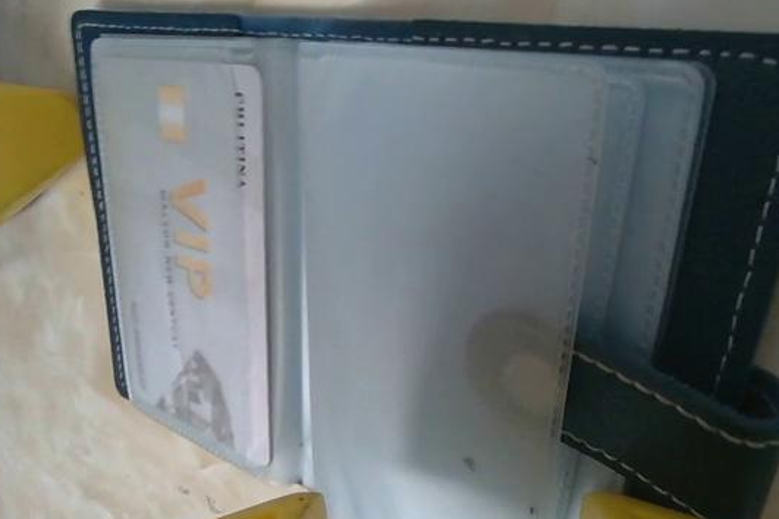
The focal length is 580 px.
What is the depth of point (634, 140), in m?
0.074
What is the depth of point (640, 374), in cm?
7.8
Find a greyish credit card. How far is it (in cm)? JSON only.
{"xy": [184, 153], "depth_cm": 12.1}
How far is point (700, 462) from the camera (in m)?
0.076
